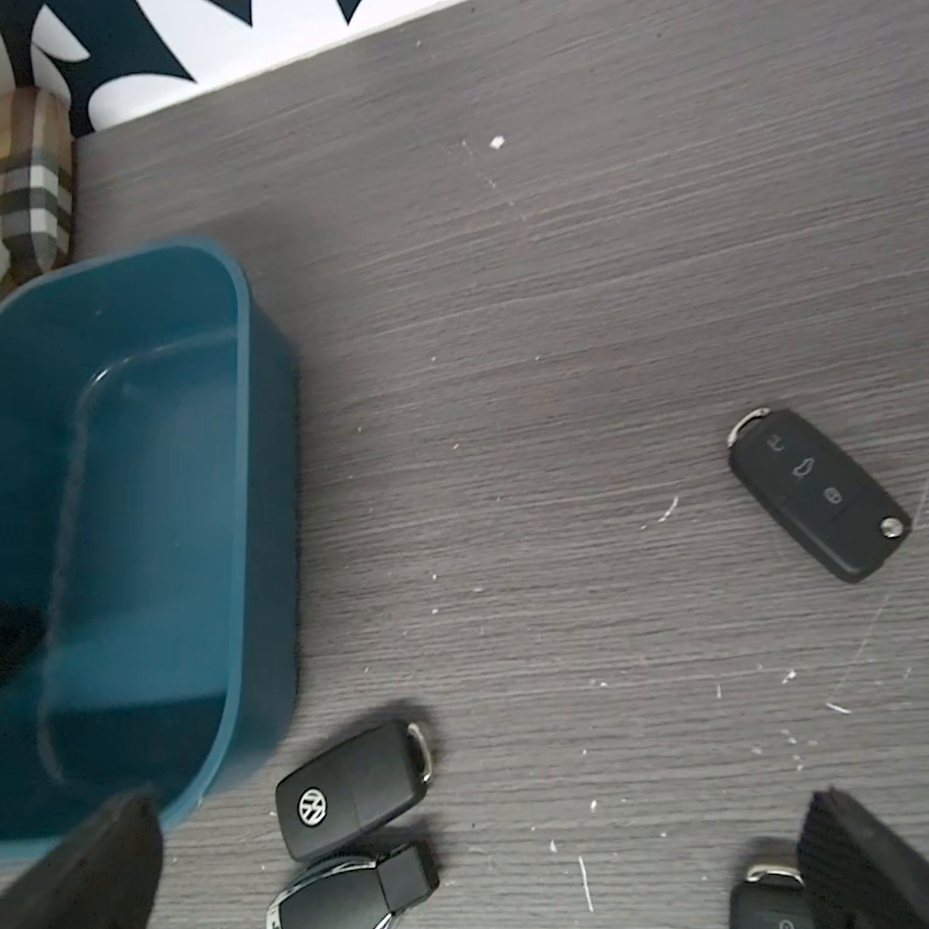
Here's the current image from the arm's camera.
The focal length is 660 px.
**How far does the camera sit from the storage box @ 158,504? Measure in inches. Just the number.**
14.1

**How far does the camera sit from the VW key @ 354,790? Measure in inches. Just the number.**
10.7

